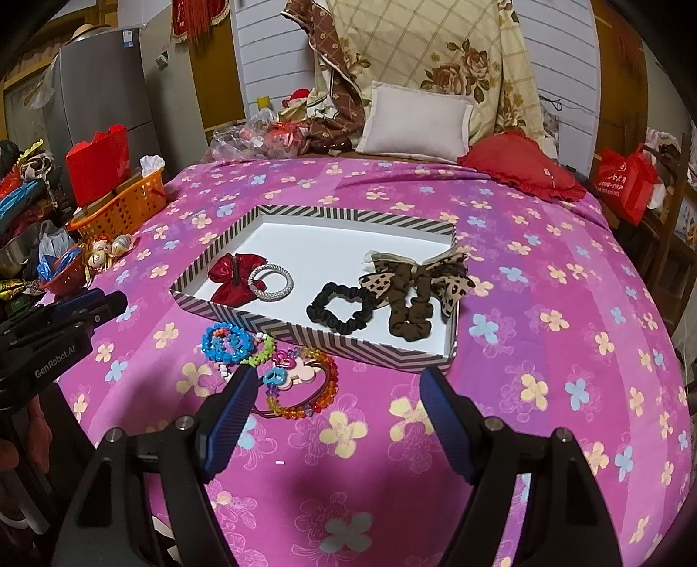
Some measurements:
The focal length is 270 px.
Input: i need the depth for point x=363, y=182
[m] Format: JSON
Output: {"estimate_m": 0.542}
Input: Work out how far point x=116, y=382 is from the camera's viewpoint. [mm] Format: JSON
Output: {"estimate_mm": 235}
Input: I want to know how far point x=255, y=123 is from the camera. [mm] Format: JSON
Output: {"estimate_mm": 933}
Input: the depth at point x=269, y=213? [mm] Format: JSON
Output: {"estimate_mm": 437}
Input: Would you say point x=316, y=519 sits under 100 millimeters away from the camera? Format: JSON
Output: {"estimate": false}
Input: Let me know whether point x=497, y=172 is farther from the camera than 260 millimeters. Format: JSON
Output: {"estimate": true}
